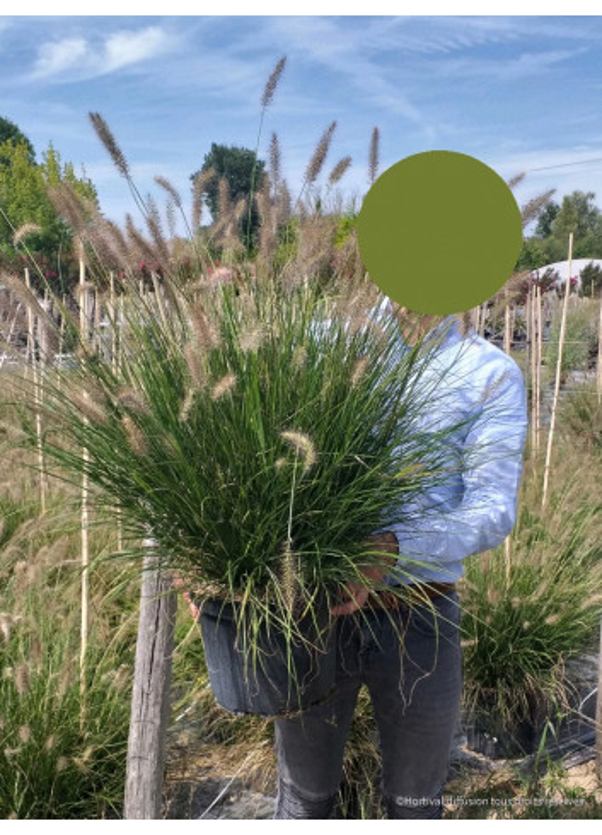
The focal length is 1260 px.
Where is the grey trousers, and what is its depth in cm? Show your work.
Location: (399, 712)
Edges: (306, 818), (456, 593)
Apparent size = √((456 − 306)² + (818 − 593)²) = 270 px
Actual size ≈ 63.8 cm
Depth = focal length × actual size / apparent size = 1260 × 63.8 / 270 = 297.7 cm
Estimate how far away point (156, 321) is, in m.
2.464
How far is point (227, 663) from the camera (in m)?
2.504
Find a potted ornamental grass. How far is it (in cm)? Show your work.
Location: (253, 456)
Edges: (188, 286), (331, 685)
Apparent size = √((331 − 188)² + (685 − 286)²) = 424 px
Actual size ≈ 79.6 cm
Depth = focal length × actual size / apparent size = 1260 × 79.6 / 424 = 236.5 cm
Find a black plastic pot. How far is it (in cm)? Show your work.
Location: (268, 663)
Edges: (205, 649), (333, 678)
Apparent size = √((333 − 205)² + (678 − 649)²) = 131 px
Actual size ≈ 25.9 cm
Depth = focal length × actual size / apparent size = 1260 × 25.9 / 131 = 249.1 cm
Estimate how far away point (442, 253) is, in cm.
233.6
